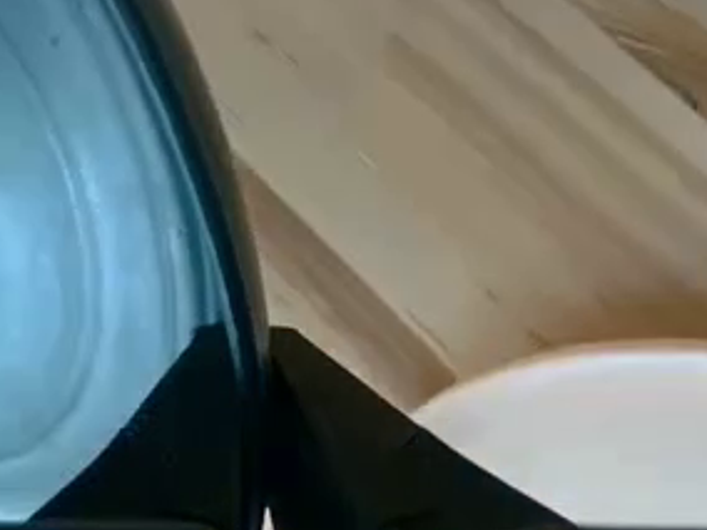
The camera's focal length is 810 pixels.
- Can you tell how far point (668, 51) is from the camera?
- around 19.3 cm
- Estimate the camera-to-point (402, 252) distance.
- around 22.9 cm
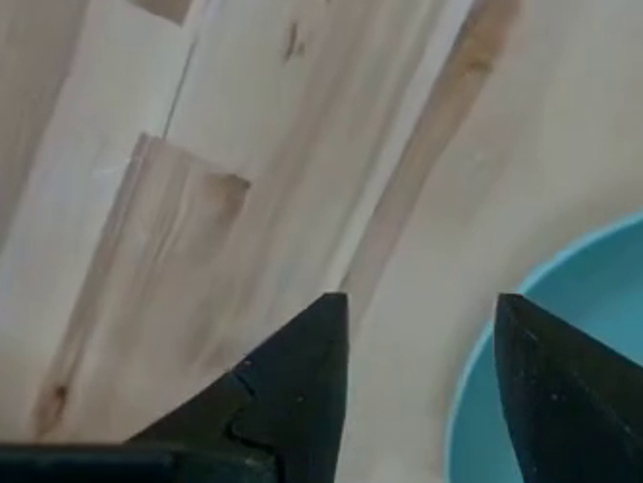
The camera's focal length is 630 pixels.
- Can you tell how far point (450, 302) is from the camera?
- around 23.0 cm
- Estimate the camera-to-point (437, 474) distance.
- around 24.5 cm
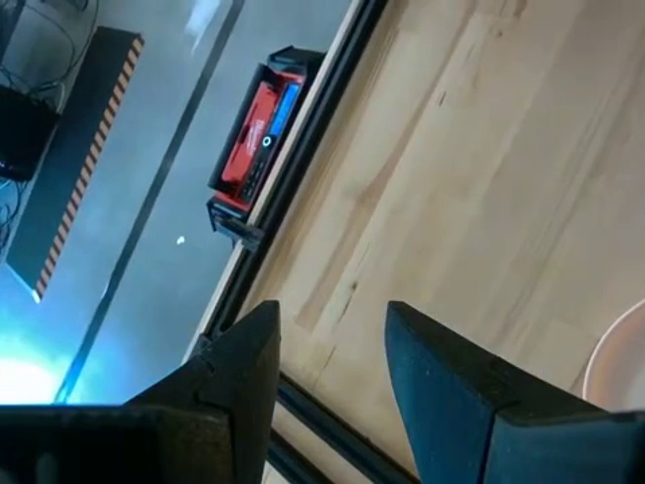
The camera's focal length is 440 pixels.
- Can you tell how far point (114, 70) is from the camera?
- around 225.4 cm
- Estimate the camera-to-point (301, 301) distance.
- around 45.8 cm
